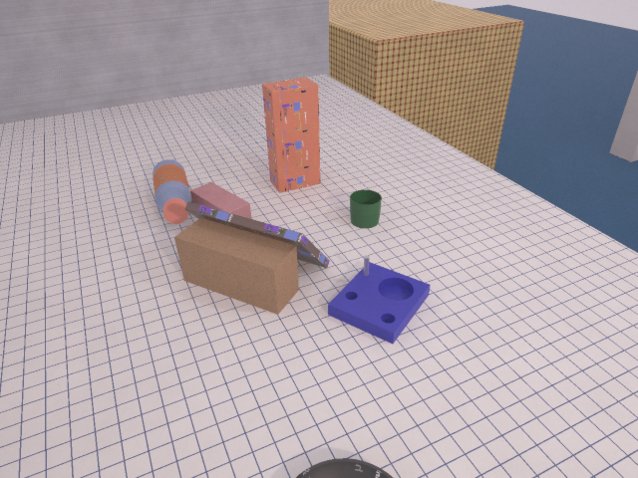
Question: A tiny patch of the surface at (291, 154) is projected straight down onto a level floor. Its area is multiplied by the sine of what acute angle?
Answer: 0°

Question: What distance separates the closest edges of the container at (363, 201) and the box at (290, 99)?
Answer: 10 cm

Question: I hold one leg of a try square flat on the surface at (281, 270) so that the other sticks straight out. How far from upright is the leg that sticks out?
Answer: 89°

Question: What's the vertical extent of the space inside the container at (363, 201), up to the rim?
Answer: 3 cm

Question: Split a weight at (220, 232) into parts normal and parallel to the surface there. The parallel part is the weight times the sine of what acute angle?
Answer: 0°

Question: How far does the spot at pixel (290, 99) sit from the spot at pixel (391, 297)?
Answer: 29 cm

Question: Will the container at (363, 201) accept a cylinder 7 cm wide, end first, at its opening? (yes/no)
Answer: no

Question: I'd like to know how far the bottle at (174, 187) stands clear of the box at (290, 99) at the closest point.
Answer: 12 cm

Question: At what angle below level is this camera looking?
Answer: 35°

